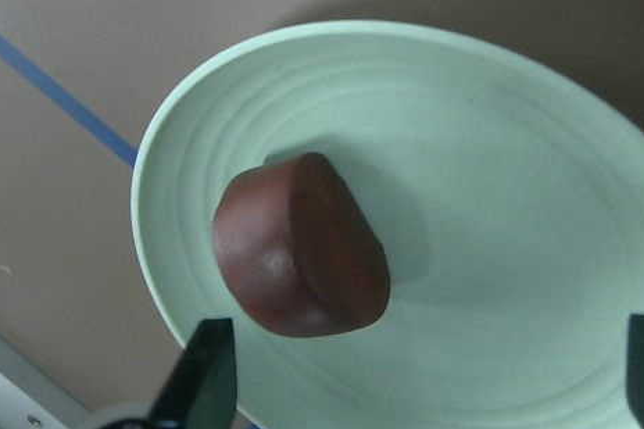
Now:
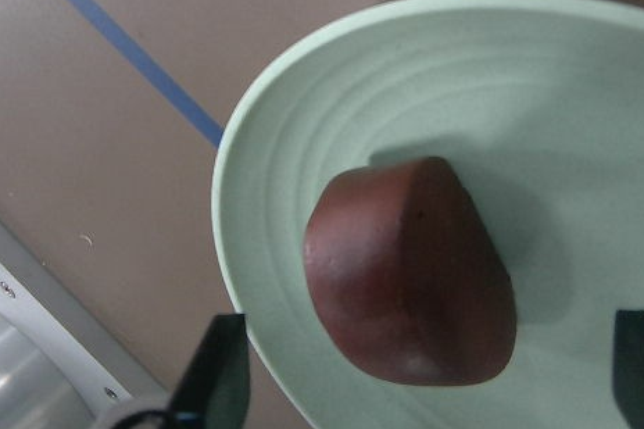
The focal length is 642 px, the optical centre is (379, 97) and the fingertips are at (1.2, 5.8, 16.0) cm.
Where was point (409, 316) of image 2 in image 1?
[303, 279]
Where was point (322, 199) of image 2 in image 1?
[225, 195]
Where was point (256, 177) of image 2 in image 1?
[168, 185]
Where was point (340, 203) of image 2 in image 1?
[239, 195]
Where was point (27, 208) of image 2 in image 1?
out of view
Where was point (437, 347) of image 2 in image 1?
[326, 298]
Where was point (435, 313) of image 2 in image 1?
[323, 274]
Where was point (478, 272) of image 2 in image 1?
[353, 238]
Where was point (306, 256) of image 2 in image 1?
[214, 245]
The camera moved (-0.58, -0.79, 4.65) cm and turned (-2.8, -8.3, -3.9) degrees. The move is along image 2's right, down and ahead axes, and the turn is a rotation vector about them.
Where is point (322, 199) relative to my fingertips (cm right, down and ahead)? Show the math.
In image 1: (225, 195)
Lens distortion: small
Without the rotation = (225, 195) rotated by (2.8, 8.3, 3.9) degrees = (316, 154)
Shift in y = 154 - 199 = -45 px
Pixels from centre = 154 - 97 = 57 px
Depth = (focal length * move down - pixels from centre * move ahead) / shift = (642 * (-0.79) - 57 * 4.65) / (-45) = (-507.18 - 265.05) / (-45) = -772.23 / (-45) = 17.2 cm
Right of the camera = (x - centre x) * depth / focal length = (322 - 379) * 17.2 / 642 = -1.5 cm
Down from the camera = (y - centre y) * depth / focal length = (199 - 97) * 17.2 / 642 = 2.7 cm
From the fingertips = (right, down, depth) - fingertips = (-1.5, 2.7, 17.2) - (1.2, 5.8, 16.0) = (-2.7, -3.1, 1.2) cm
Would the fingertips close on that exact spot? no
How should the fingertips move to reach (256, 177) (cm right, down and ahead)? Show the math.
In image 1: (168, 185)
Lens distortion: small
Without the rotation = (168, 185) rotated by (2.8, 8.3, 3.9) degrees = (264, 140)
Shift in y = 140 - 177 = -37 px
Pixels from centre = 140 - 97 = 43 px
Depth = (focal length * move down - pixels from centre * move ahead) / shift = (642 * (-0.79) - 43 * 4.65) / (-37) = (-507.18 - 199.95) / (-37) = -707.13 / (-37) = 19.1 cm
Right of the camera = (x - centre x) * depth / focal length = (256 - 379) * 19.1 / 642 = -3.7 cm
Down from the camera = (y - centre y) * depth / focal length = (177 - 97) * 19.1 / 642 = 2.4 cm
From the fingertips = (right, down, depth) - fingertips = (-3.7, 2.4, 19.1) - (1.2, 5.8, 16.0) = (-4.9, -3.4, 3.1) cm
Would the fingertips close on that exact spot? no
